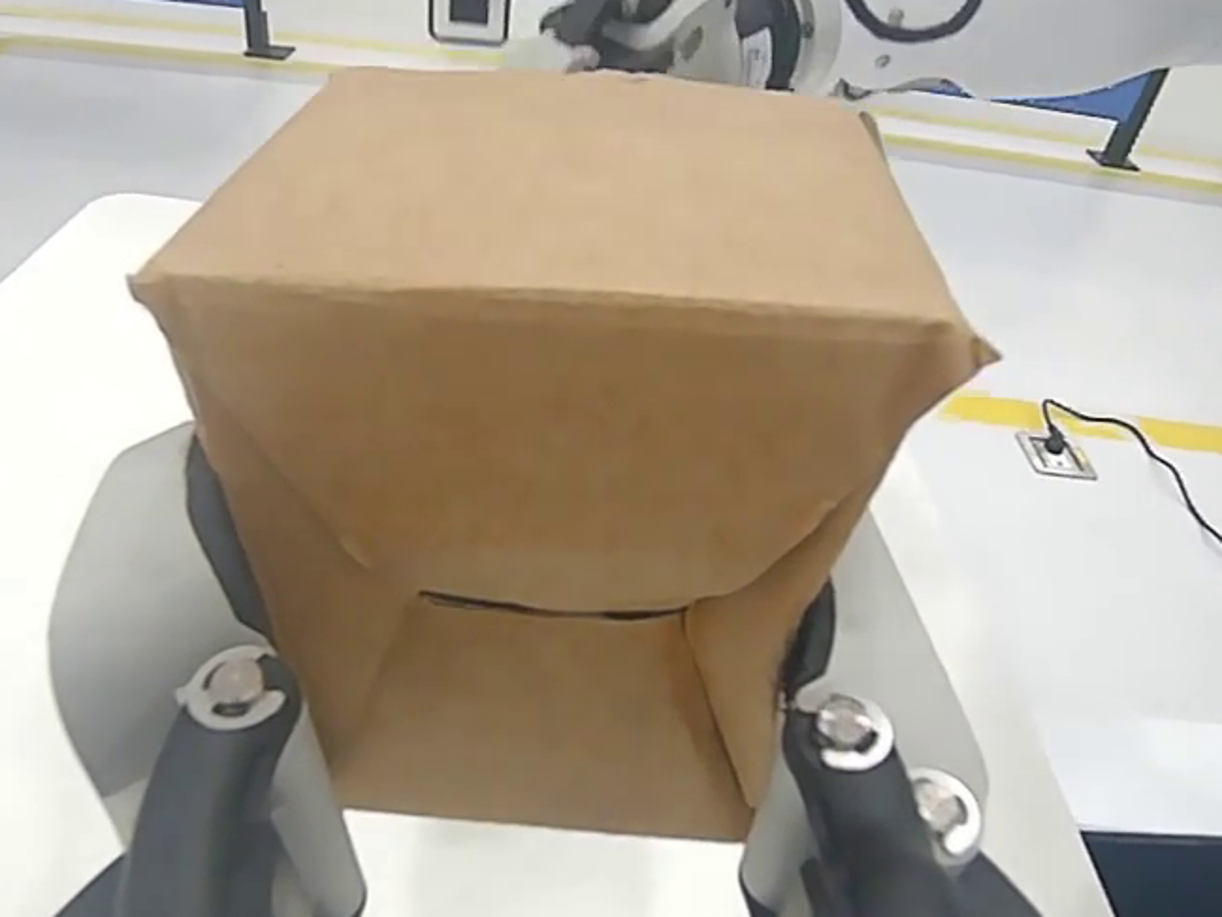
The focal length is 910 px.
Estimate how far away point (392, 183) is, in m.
0.094
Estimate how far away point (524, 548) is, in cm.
9.8
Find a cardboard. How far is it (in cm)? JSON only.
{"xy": [552, 381], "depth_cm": 8.2}
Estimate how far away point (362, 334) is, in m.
0.081
